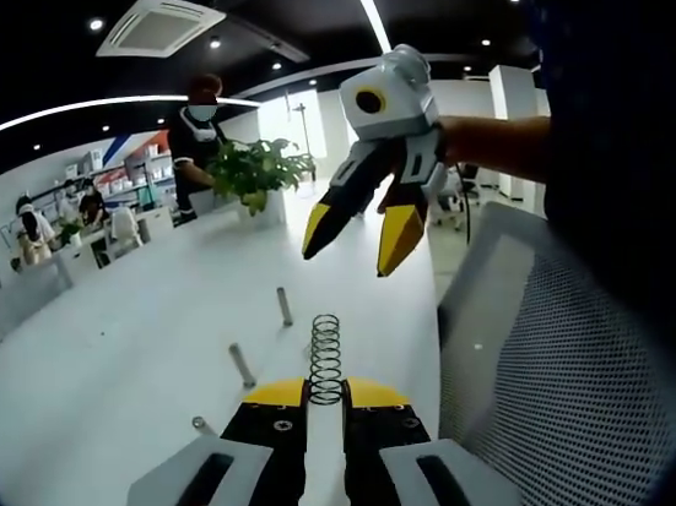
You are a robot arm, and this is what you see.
Say the depth of pixel <157, 178>. (in meters) No need to be exact. 3.8 m.
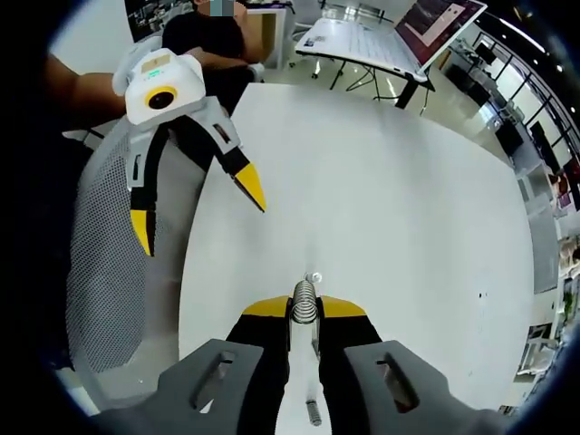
Say the depth of pixel <417, 95>. (in meters) No need to be exact. 1.8 m.
